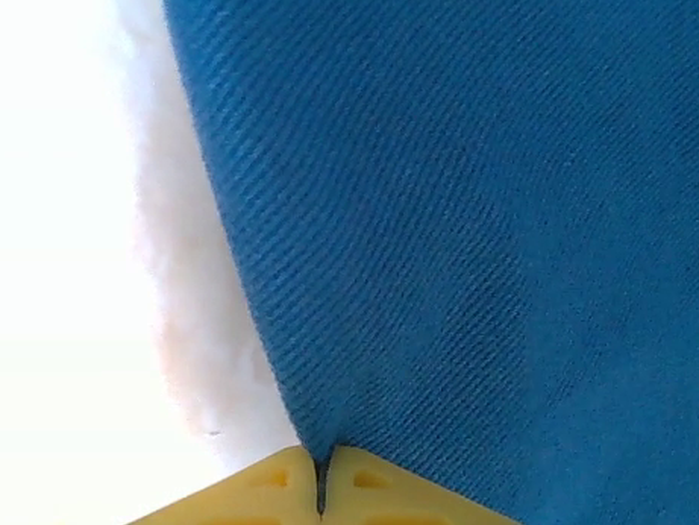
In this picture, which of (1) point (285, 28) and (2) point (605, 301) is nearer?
(1) point (285, 28)

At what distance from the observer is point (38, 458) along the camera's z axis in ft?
0.394

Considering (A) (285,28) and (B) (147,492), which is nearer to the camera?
(A) (285,28)

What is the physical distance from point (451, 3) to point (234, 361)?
0.081 m

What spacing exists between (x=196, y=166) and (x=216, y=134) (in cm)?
1.8

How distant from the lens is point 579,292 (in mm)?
136

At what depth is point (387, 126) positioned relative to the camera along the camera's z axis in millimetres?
104

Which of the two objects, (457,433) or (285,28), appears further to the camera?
(457,433)

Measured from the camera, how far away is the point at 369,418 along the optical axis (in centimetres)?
11.0

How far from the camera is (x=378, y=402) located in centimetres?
11.1

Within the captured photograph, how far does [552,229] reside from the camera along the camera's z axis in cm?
12.8

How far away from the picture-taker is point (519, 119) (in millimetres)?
117

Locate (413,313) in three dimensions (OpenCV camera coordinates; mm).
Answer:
(12, 10, 114)

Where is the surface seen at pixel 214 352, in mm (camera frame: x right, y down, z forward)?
(-28, 19, 123)

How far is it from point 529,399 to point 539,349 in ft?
0.039

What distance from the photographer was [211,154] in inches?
3.72

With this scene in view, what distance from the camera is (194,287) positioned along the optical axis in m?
0.117

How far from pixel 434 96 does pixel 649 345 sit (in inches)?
3.58

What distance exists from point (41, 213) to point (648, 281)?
135 mm

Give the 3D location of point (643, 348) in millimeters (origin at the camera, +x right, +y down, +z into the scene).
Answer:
(74, 22, 153)

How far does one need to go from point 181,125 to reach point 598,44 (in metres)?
0.084
